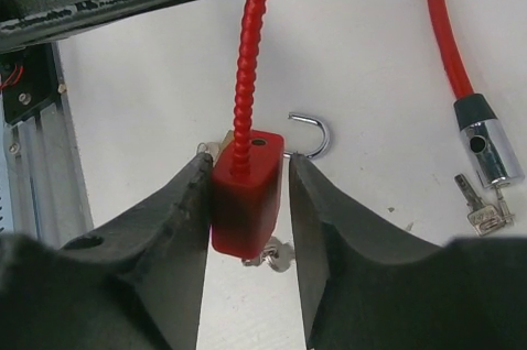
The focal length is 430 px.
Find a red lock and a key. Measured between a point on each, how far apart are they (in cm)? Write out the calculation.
Red lock: at (247, 199), depth ~ 12.4 cm
Key: at (485, 218), depth ~ 26.6 cm
Gap across the image ~ 15.2 cm
Depth gap = 26.6 - 12.4 = 14.2 cm
Straight-line distance = sqrt(gap across the image**2 + depth gap**2) = sqrt(15.2**2 + 14.2**2) = 20.8 cm
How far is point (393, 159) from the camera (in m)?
0.305
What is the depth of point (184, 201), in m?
0.098
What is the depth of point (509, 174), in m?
0.253
